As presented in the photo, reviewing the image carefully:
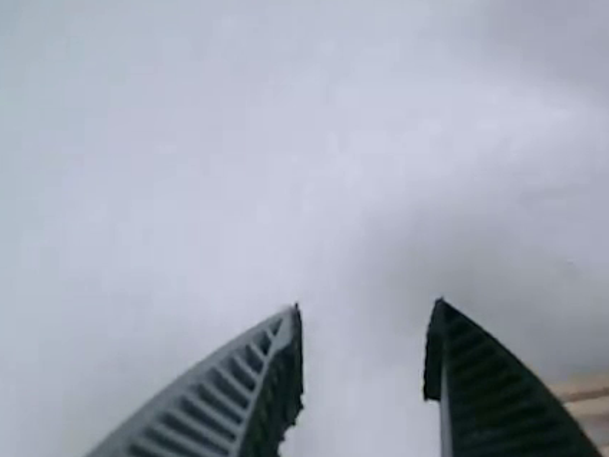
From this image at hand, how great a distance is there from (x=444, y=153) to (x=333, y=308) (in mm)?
86

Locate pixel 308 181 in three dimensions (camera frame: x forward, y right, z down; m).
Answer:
(0.282, 0.002, -0.020)

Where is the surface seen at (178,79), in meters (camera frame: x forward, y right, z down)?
(0.349, -0.067, -0.080)

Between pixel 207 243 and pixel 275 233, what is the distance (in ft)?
0.095

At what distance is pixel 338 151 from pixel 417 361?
0.108 meters

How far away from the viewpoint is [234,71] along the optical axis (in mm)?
342

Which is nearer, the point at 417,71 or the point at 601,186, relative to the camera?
the point at 601,186

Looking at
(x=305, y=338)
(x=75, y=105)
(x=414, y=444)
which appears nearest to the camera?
(x=414, y=444)

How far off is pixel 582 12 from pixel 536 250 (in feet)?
0.477

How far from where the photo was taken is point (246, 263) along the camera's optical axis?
0.262m

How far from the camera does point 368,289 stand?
9.50 inches

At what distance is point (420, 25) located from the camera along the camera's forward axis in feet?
1.085

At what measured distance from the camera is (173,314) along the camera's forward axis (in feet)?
0.837

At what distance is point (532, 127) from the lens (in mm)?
271

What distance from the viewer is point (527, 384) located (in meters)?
0.109

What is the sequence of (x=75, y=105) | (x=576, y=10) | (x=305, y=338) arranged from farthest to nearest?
(x=75, y=105) > (x=576, y=10) > (x=305, y=338)

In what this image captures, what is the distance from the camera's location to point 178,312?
255mm

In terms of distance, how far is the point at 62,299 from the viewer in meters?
0.273

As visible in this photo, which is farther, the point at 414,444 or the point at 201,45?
the point at 201,45

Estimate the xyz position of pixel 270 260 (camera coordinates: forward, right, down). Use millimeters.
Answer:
(260, -13, 13)

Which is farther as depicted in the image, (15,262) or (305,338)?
(15,262)

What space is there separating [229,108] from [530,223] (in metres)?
0.159

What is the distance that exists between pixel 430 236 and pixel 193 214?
4.09 inches
